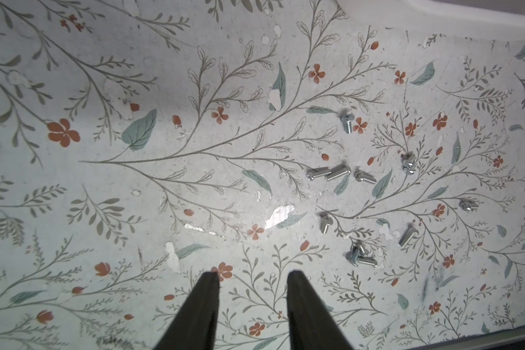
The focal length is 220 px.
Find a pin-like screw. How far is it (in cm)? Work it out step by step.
Pixel: (320, 172)
Opposite edges: (306, 177), (329, 168)
Span in pixels = sqrt((329 - 306)**2 + (177 - 168)**2) = 25 px
Physical span ~ 2.2 cm
Distance = focal length * physical span / span in pixels = 220 * 2.2 / 25 = 19.4 cm
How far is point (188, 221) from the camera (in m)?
0.187
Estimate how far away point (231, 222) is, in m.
0.195
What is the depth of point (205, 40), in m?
0.161
